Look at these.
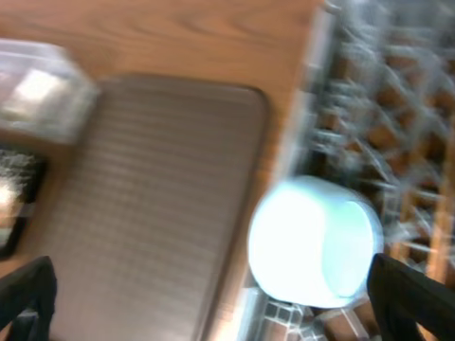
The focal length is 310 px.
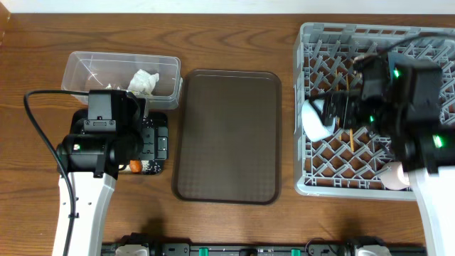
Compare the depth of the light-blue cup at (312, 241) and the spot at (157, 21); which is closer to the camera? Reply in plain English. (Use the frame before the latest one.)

The light-blue cup at (312, 241) is closest.

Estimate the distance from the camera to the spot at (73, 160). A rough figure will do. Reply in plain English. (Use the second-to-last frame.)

It's roughly 19 in from the lens.

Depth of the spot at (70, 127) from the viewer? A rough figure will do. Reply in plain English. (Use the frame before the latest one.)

Its depth is about 19 in.

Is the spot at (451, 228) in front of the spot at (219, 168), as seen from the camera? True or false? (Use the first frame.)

true

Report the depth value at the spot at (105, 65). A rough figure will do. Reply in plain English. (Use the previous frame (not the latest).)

That's 21 in.

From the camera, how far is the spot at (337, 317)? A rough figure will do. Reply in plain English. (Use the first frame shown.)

13 in.

